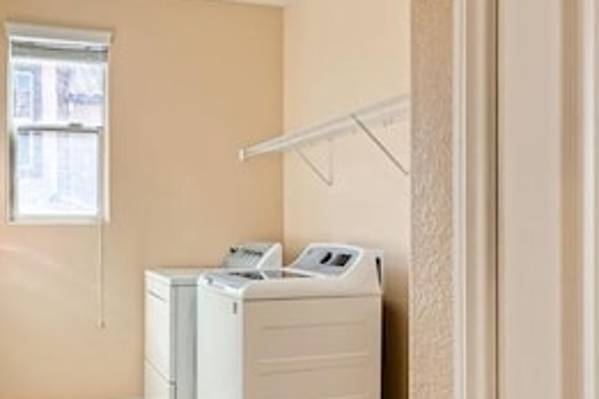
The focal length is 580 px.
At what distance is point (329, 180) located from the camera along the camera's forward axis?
346 cm

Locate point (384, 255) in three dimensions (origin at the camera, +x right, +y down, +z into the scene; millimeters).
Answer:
(385, 281, 2925)

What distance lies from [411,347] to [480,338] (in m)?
0.22

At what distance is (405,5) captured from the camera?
2831 mm

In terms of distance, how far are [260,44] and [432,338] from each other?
3.35 metres

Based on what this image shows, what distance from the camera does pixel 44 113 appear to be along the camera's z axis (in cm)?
351

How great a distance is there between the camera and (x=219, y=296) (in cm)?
263

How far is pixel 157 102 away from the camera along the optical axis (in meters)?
3.76

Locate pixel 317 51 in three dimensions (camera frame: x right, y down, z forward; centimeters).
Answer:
(8, -91, 369)

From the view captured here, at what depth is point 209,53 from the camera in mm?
3915

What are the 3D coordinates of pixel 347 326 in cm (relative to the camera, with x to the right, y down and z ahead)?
(19, 57, 264)

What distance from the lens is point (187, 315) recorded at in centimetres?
304

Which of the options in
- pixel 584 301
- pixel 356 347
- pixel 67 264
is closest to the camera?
pixel 584 301

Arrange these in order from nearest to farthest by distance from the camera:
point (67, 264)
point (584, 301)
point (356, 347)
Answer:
1. point (584, 301)
2. point (356, 347)
3. point (67, 264)

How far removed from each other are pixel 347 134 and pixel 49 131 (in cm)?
187

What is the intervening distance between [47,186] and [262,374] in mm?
1989

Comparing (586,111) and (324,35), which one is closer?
(586,111)

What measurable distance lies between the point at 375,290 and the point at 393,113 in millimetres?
799

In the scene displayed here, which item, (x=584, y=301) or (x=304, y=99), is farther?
(x=304, y=99)

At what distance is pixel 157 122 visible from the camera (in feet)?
12.3

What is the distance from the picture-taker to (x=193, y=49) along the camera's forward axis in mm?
3873

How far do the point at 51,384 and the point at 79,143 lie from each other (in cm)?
154

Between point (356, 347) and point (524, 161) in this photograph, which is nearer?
point (524, 161)
